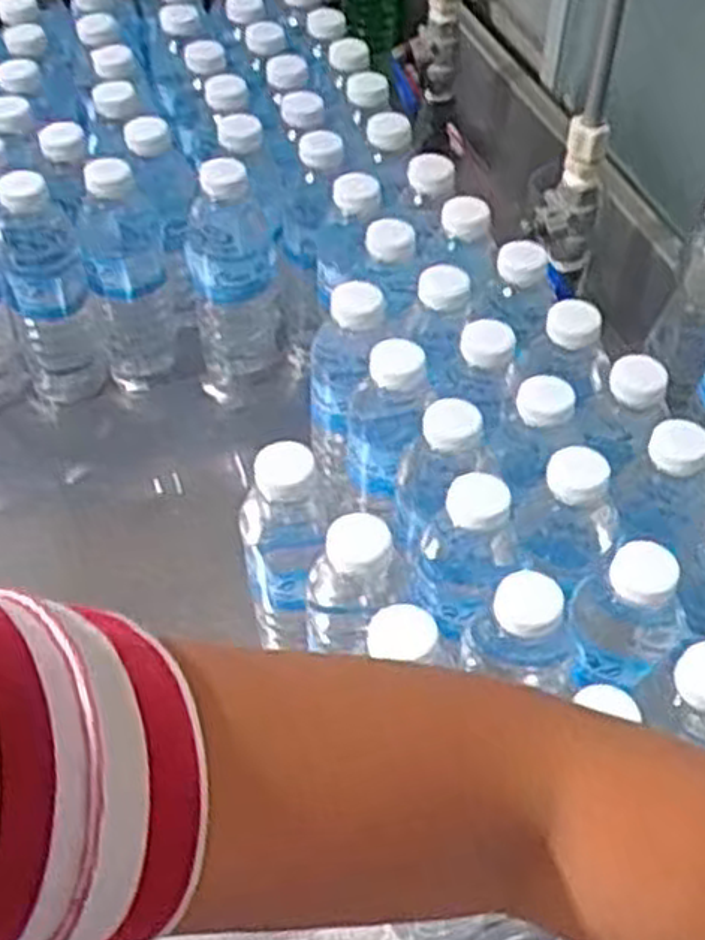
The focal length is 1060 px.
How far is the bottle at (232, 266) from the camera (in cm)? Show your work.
Edge pixels: (206, 160), (243, 402)
True size ≈ 18.3 cm
Size in the image = √((243 − 206)² + (402 − 160)²) = 245 px
Depth = focal length × true size ÷ size in the image = 1060 × 18.3 ÷ 245 = 79.2 cm
